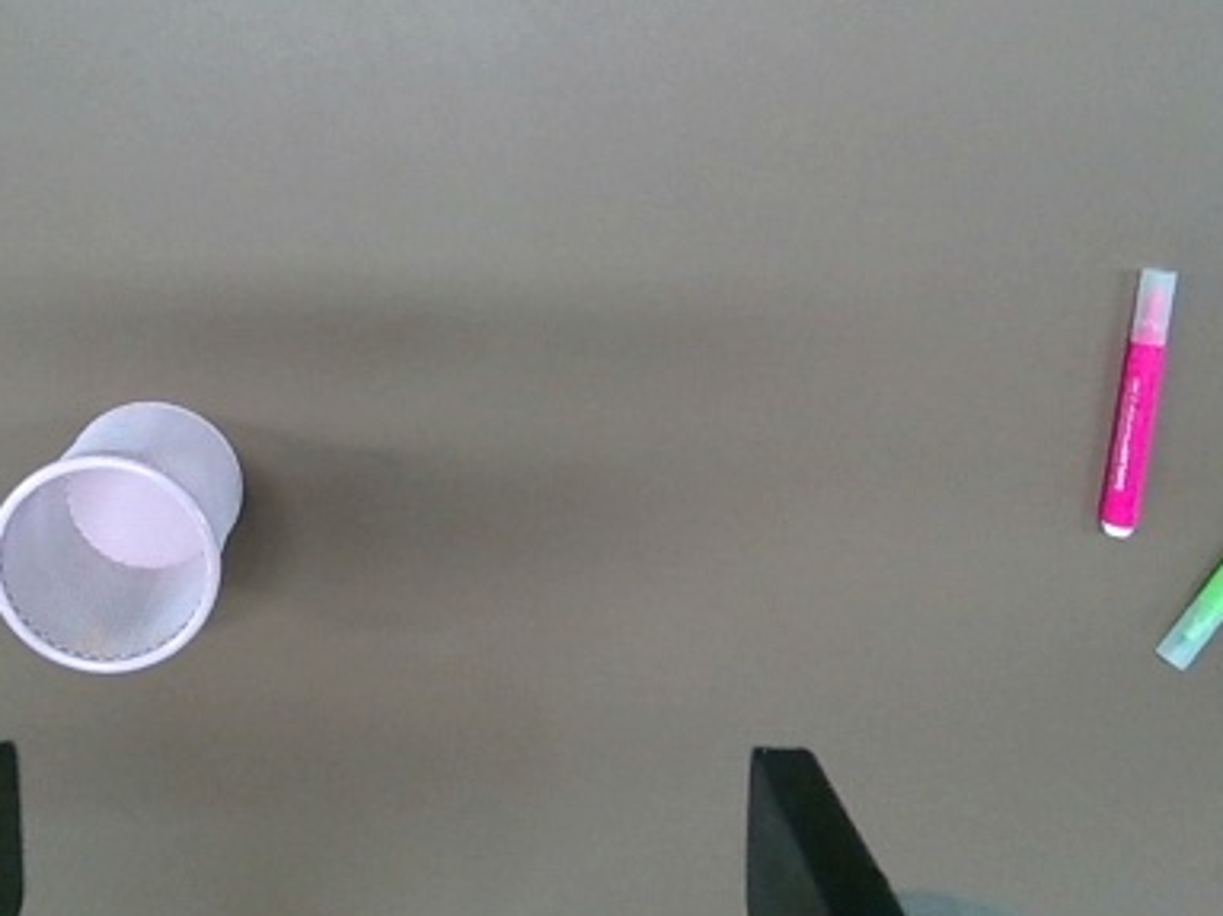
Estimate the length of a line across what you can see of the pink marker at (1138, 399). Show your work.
True size ≈ 13.0 cm
Endpoints: (1116, 534), (1160, 269)
Size in pixels = sqrt((1160 - 1116)^2 + (534 - 269)^2) = 269 px
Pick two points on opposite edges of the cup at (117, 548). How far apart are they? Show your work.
True size ≈ 12.2 cm
Endpoints: (25, 641), (226, 440)
Size in pixels = sqrt((226 - 25)^2 + (641 - 440)^2) = 284 px
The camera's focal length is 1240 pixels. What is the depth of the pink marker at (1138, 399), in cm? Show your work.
Depth = focal length * true size / size in pixels = 1240 * 13.0 / 269 = 59.9 cm
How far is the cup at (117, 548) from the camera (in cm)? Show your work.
Depth = focal length * true size / size in pixels = 1240 * 12.2 / 284 = 53.3 cm
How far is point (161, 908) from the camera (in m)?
0.63
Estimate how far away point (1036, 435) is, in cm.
59.9
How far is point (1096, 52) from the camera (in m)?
0.56
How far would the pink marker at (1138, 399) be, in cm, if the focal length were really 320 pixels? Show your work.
Depth = focal length * true size / size in pixels = 320 * 13.0 / 269 = 15.5 cm
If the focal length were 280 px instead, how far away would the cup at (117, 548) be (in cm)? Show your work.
Depth = focal length * true size / size in pixels = 280 * 12.2 / 284 = 12.0 cm
